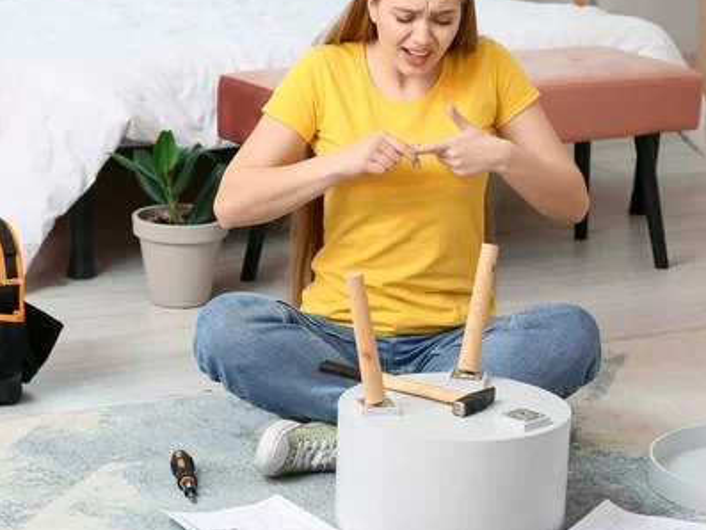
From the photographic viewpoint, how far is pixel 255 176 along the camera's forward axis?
126 inches

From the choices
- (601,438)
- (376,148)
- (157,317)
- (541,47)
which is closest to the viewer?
(376,148)

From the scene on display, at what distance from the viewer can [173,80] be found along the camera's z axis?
490cm

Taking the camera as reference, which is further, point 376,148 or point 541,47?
point 541,47

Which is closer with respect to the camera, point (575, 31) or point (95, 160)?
point (95, 160)

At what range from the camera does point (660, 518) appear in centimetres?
310

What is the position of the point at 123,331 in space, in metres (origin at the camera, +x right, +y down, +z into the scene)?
(-0.40, 0.12, 4.35)

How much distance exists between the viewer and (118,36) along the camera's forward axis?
518cm

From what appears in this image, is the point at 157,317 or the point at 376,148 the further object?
the point at 157,317

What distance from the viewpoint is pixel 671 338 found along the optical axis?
433 centimetres

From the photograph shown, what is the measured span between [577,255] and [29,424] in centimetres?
187

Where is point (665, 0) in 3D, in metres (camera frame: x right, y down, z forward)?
(1.08, -0.91, 8.63)

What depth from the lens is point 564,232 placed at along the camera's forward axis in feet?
17.9

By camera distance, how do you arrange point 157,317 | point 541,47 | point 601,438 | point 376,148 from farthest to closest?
1. point 541,47
2. point 157,317
3. point 601,438
4. point 376,148

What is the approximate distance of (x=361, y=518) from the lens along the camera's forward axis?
292cm

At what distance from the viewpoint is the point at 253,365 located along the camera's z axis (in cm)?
329

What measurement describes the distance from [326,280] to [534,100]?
0.37 m

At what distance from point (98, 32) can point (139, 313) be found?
3.08 feet

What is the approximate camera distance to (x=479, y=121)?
10.9 ft

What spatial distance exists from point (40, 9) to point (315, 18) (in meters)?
0.63

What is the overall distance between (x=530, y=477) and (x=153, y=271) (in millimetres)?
1842

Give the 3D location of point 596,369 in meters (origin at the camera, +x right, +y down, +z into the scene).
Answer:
(0.34, 0.14, 3.47)

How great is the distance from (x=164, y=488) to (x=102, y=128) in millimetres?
1493
